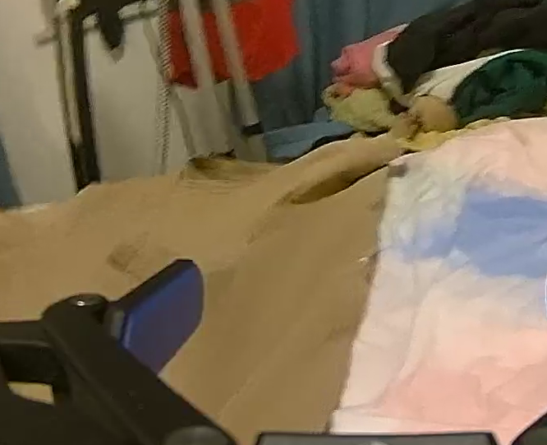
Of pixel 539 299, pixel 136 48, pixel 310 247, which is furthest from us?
pixel 136 48

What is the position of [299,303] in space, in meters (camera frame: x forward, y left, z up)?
(0.425, -0.017, -0.056)

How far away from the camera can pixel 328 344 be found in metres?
0.385

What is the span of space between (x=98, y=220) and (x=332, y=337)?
1.170ft

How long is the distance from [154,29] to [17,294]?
1396mm

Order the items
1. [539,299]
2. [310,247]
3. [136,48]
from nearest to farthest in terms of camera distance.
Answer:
[539,299] → [310,247] → [136,48]

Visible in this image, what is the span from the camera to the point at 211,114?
1.216m

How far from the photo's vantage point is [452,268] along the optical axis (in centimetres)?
44.3

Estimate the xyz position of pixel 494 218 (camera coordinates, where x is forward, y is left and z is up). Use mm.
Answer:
(486, -184, 1)

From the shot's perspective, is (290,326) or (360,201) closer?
(290,326)

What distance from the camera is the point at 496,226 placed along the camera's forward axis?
475 mm

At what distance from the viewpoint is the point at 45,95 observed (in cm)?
194.6

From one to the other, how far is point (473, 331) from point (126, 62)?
1.675 m

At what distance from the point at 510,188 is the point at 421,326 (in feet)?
0.675

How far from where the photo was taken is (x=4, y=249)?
2.092 ft

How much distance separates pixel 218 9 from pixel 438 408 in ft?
3.814

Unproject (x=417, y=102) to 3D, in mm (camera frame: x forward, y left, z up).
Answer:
(1255, -306, 255)

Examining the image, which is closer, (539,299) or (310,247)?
(539,299)

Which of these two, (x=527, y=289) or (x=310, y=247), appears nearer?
(x=527, y=289)

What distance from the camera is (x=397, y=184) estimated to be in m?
0.595

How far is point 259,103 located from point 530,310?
4.426 feet

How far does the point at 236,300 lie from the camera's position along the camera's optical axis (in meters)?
0.439

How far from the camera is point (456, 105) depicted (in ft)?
3.993
